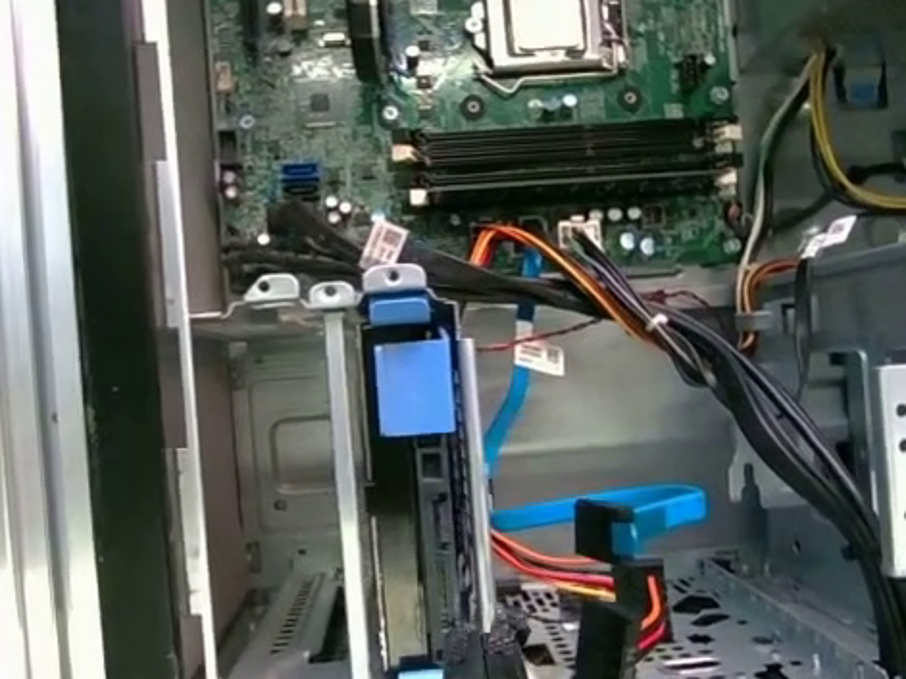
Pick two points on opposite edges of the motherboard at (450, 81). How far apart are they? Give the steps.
Real size: about 24.4 cm
Opposite edges: (212, 81), (731, 81)
Size in pixels = 731 - 212 = 519 px
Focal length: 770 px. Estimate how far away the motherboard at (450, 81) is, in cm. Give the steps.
Depth = focal length * real size / size in pixels = 770 * 24.4 / 519 = 36.2 cm
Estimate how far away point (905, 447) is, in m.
0.215
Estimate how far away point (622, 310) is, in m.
0.302
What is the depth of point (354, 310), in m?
0.215
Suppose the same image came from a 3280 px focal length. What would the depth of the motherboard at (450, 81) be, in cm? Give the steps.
Depth = focal length * real size / size in pixels = 3280 * 24.4 / 519 = 154.2 cm
